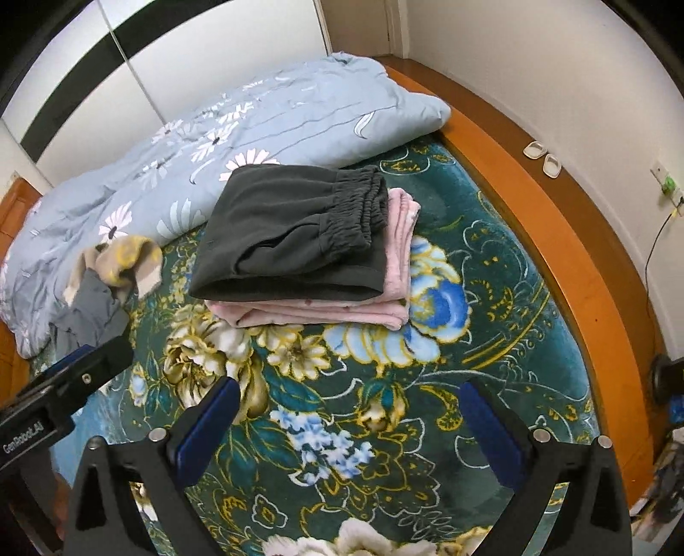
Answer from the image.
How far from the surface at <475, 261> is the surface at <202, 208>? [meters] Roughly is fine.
0.52 m
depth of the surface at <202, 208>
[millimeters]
474 mm
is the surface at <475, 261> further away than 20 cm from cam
Yes
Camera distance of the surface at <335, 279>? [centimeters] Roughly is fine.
28 cm
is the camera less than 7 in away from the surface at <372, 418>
No
